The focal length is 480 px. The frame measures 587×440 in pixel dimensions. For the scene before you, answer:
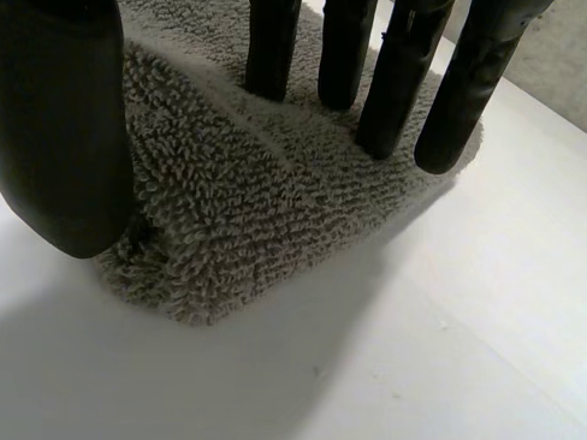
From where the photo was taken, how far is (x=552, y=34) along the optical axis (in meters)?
0.59

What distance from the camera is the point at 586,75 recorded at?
1.938ft

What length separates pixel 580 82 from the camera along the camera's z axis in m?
0.60

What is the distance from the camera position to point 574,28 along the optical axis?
581 millimetres

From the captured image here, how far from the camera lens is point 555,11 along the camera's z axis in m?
0.58

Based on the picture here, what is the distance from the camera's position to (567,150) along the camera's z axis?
477 millimetres
